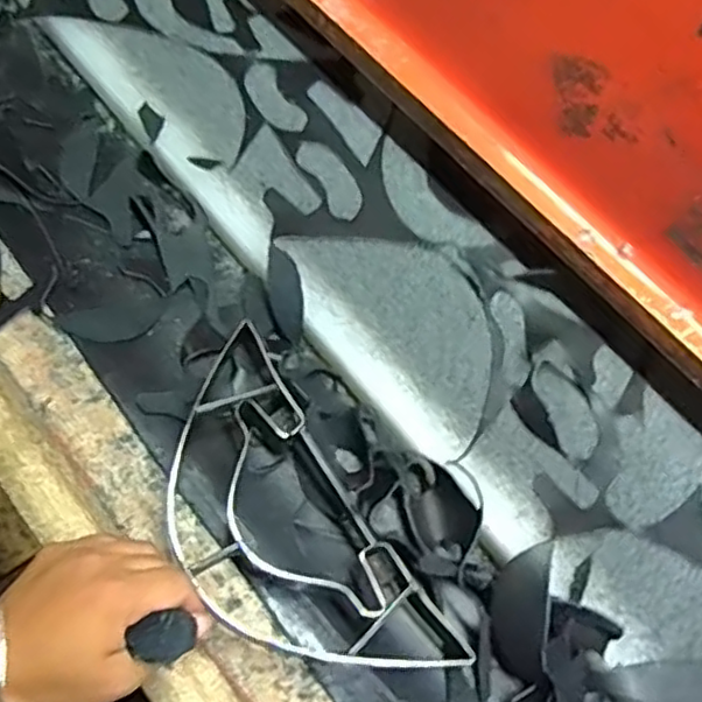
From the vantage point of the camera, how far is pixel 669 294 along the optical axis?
0.495 m

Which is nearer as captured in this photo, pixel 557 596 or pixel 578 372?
pixel 557 596

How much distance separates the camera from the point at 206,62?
2.091 ft

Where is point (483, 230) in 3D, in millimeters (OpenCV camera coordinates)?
(105, -96, 591)

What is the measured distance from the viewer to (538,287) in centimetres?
56.8

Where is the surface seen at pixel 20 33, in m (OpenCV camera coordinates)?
(-0.292, -0.280, 0.651)

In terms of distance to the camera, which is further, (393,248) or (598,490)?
(393,248)

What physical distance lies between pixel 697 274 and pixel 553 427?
13.8cm

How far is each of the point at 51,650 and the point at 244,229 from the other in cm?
32.4

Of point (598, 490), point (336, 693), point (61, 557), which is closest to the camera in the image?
point (61, 557)

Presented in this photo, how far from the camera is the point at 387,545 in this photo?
481 mm

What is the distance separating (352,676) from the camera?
1.515ft

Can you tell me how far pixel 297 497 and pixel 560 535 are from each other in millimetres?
180

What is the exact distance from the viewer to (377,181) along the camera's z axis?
60.0cm

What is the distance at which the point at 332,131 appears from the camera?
0.616 meters

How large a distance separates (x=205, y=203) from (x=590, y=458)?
1.132 feet

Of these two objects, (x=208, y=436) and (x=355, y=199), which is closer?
(x=208, y=436)

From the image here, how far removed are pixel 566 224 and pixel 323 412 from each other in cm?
21.7

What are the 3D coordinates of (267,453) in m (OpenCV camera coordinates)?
(-0.060, 0.074, 0.532)

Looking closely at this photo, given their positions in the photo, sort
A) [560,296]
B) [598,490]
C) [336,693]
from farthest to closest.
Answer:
[560,296] > [598,490] > [336,693]

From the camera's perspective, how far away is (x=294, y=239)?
0.571 meters

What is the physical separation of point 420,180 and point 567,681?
1.263 ft

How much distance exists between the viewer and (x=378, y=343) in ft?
1.776
